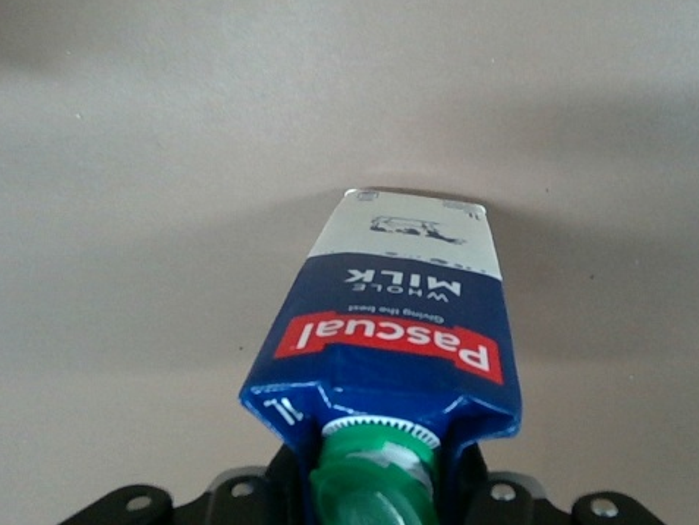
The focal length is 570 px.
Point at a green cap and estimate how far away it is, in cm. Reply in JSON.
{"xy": [372, 497], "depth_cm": 11.9}
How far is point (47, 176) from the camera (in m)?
0.33
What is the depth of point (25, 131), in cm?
32.0
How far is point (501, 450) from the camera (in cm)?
36.4
